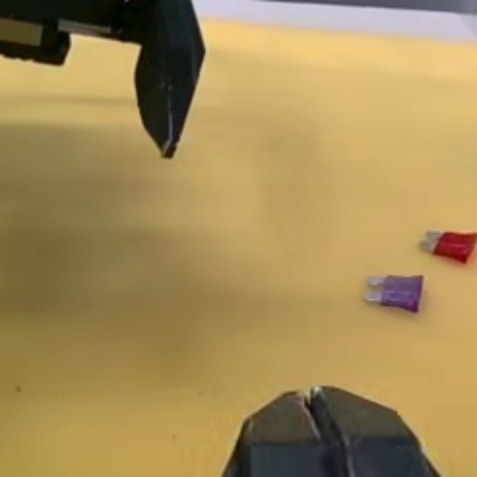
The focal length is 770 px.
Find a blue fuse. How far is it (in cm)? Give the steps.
Position in the image: (390, 289)
Endpoints: (367, 293), (421, 293)
Span in the image = 421 - 367 = 54 px
Real span ≈ 1.8 cm
Depth = focal length × real span / span in the image = 770 × 1.8 / 54 = 25.7 cm
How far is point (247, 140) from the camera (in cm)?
34.6
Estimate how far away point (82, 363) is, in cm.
21.7
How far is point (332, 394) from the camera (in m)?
0.093
